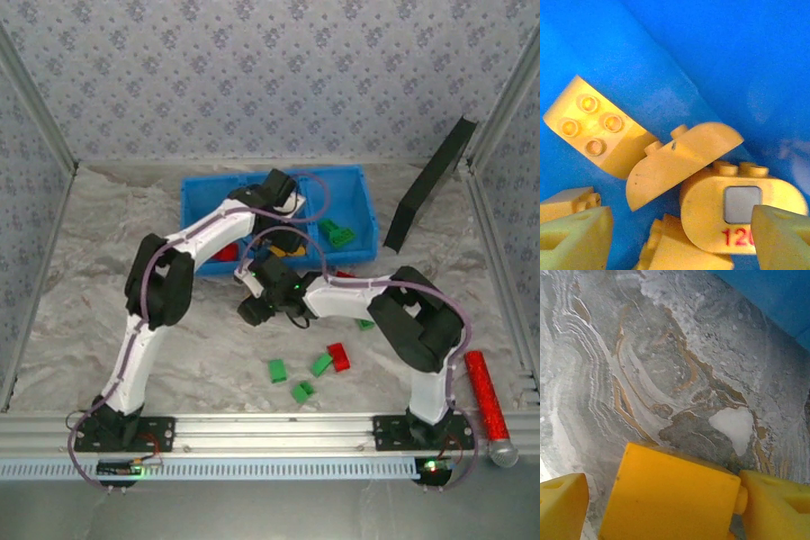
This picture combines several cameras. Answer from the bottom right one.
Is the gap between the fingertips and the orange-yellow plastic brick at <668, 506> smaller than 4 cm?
Yes.

